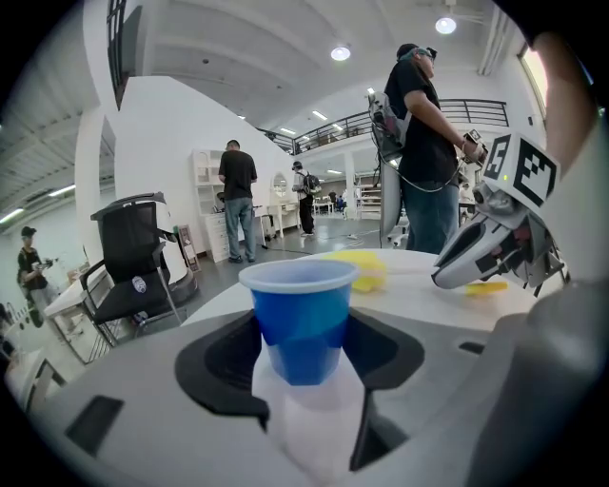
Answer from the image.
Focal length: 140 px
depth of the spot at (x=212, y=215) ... 1938 mm.
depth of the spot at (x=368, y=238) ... 2638 mm.
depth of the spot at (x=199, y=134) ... 1855 mm.
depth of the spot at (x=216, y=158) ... 2137 mm.
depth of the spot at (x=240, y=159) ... 1624 mm.
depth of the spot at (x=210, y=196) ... 2152 mm.
